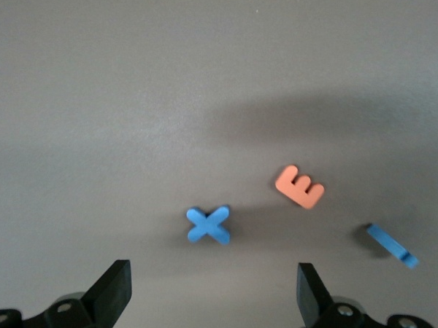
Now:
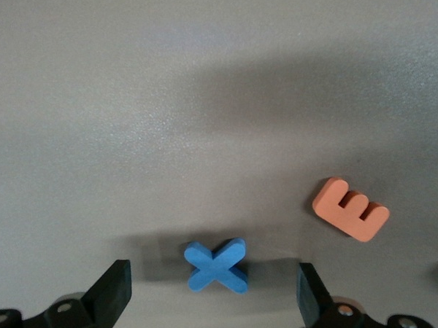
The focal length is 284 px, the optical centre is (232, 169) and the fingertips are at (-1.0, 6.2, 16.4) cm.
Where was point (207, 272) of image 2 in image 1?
[201, 227]
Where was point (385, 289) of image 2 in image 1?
[321, 244]
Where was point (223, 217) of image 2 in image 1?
[213, 191]
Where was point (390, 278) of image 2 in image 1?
[325, 236]
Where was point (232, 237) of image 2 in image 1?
[220, 204]
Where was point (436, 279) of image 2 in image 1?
[356, 237]
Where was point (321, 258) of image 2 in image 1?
[279, 219]
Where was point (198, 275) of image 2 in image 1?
[195, 230]
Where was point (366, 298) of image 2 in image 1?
[309, 251]
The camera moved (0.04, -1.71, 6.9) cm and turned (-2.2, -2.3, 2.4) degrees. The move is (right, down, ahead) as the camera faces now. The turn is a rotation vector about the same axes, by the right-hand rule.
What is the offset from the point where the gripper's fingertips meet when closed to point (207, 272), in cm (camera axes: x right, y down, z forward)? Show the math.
Same point in image 1: (201, 227)
Lens distortion: small
With the camera's turn undone = (201, 227) rotated by (2.2, 2.3, -2.4) degrees = (215, 217)
Disparity in y = 217 - 272 = -55 px
Pixels from centre = 217 - 169 = 48 px
Depth = (focal length · move down - pixels from centre · move ahead) / disparity = (284 · (-1.71) - 48 · 6.9) / (-55) = (-485.64 - 331.2) / (-55) = -816.84 / (-55) = 14.9 cm
Right of the camera = (x - centre x) · depth / focal length = (207 - 232) · 14.9 / 284 = -1.3 cm
Down from the camera = (y - centre y) · depth / focal length = (272 - 169) · 14.9 / 284 = 5.4 cm
Offset = (right, down, depth) - fingertips = (-1.3, 5.4, 14.9) - (-1.0, 6.2, 16.4) = (-0.3, -0.8, -1.5) cm
Between the fingers? yes
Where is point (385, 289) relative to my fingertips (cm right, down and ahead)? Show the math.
Same point in image 1: (321, 244)
Lens distortion: small
With the camera's turn undone = (321, 244) rotated by (2.2, 2.3, -2.4) degrees = (336, 229)
Disparity in y = 229 - 289 = -60 px
Pixels from centre = 229 - 169 = 60 px
Depth = (focal length · move down - pixels from centre · move ahead) / disparity = (284 · (-1.71) - 60 · 6.9) / (-60) = (-485.64 - 414) / (-60) = -899.64 / (-60) = 15.0 cm
Right of the camera ≈ 8.2 cm
Down from the camera ≈ 6.5 cm
Offset = (right, down, depth) - fingertips = (8.2, 6.5, 15.0) - (-1.0, 6.2, 16.4) = (9.2, 0.3, -1.4) cm
Between the fingers? no
